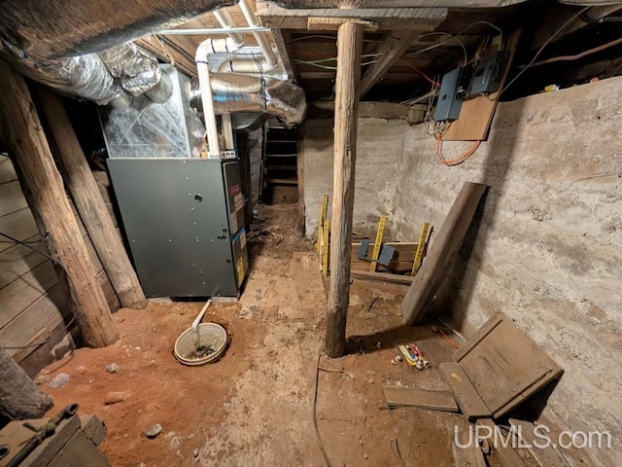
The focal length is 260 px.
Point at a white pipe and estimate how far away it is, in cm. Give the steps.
Position in the image: (208, 88)
Edges: (209, 158), (211, 39)
Apparent span = √((211 - 209)² + (158 - 39)²) = 119 px
Actual span ≈ 74.1 cm
Depth = focal length · actual span / apparent span = 260 · 74.1 / 119 = 161.9 cm
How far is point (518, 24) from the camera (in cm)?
134.7
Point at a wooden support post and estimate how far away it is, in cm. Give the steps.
Position in the image: (343, 180)
Edges: (334, 355), (349, 22)
Apparent span = √((349 - 334)² + (355 - 22)²) = 333 px
Actual span ≈ 162.4 cm
Depth = focal length · actual span / apparent span = 260 · 162.4 / 333 = 126.8 cm
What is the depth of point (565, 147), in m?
1.186
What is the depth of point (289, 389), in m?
1.420
